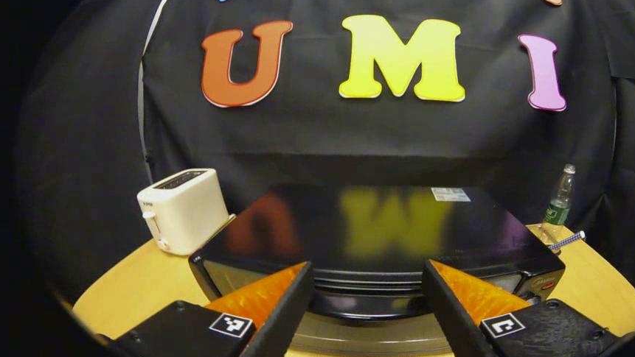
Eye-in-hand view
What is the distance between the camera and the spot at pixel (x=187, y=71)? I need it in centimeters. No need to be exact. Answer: approx. 63 cm
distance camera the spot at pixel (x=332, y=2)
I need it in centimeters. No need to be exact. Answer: approx. 50 cm
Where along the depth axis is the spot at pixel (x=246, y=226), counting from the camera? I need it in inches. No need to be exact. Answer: approx. 9 in
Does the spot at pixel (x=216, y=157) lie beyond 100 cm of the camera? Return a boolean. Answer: false
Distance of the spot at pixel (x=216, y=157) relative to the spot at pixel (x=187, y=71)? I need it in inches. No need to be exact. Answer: approx. 14 in
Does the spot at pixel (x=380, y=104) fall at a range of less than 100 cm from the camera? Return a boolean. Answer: true
